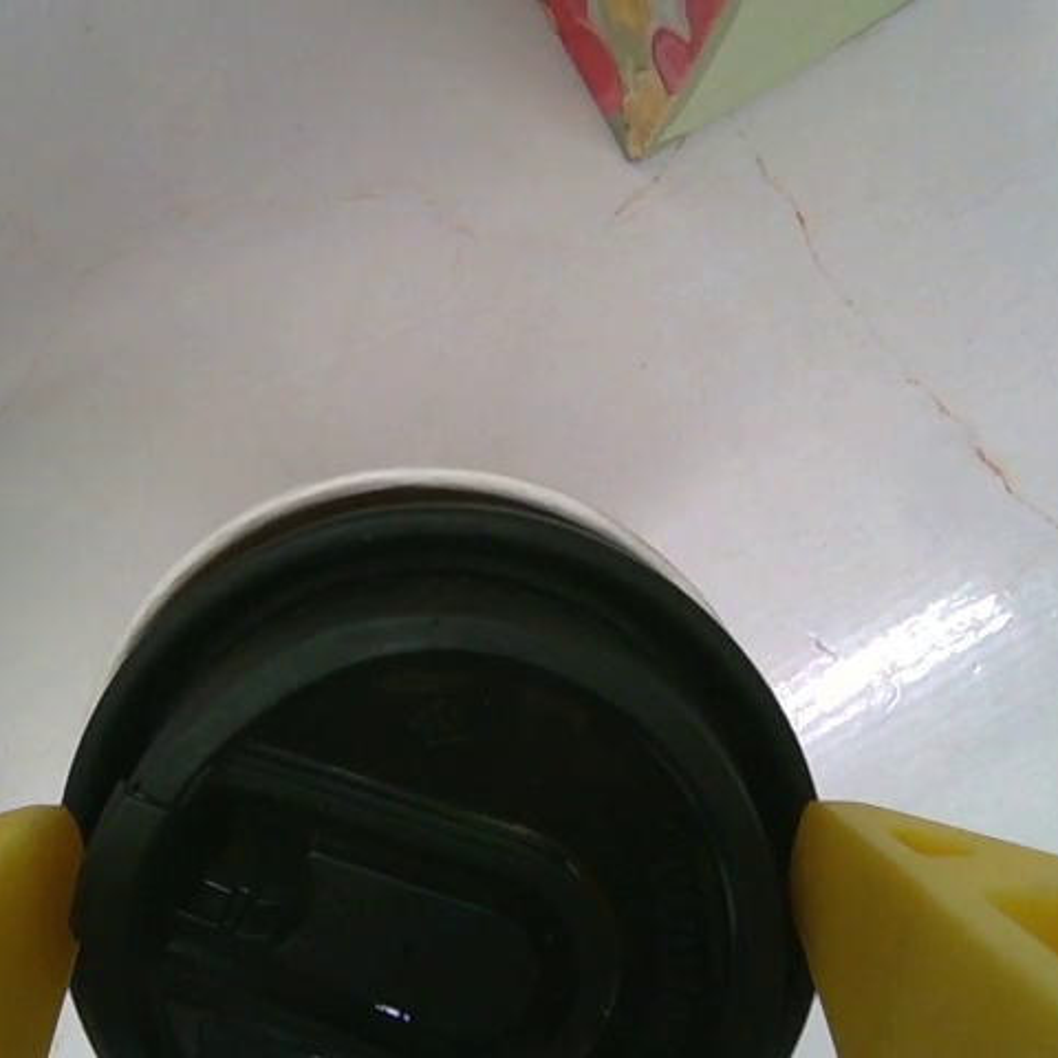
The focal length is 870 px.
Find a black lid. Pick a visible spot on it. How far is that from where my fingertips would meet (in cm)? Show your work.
Where the fingertips would meet: pixel (436, 850), depth ≈ 9.4 cm
Black lid: pixel (433, 781), depth ≈ 8.8 cm
Forward = object depth - fingertip depth = 8.8 - 9.4 = -0.6 cm
Right of the fingertips ≈ 0.0 cm
Down from the fingertips ≈ -0.9 cm
Distance = sqrt(forward^2 + right^2 + down^2) = sqrt((-0.6)^2 + 0.0^2 + (-0.9)^2) = 1.1 cm
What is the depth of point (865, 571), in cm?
21.0
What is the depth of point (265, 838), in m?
0.088
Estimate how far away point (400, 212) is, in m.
0.211
